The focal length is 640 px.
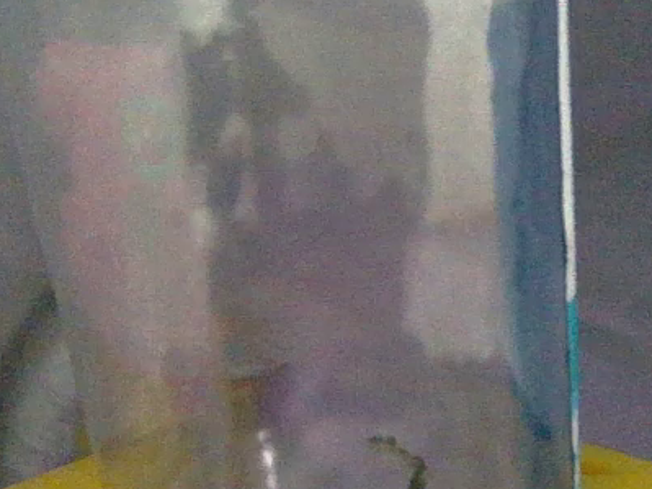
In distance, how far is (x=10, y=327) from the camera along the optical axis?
0.259 metres

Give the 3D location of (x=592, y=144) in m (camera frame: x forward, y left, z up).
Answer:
(0.250, -0.106, 0.040)

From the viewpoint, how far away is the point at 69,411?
0.888ft

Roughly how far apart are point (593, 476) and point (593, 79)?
21.9 cm

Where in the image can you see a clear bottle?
(317,210)

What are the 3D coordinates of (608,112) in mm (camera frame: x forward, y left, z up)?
(252, -114, 54)

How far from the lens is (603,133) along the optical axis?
251 millimetres

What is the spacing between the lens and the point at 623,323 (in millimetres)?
238

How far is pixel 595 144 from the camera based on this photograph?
0.250 metres

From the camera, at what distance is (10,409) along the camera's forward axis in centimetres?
26.6

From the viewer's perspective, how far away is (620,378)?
23.5cm

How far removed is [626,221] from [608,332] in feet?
0.145

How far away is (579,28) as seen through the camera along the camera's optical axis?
258 mm
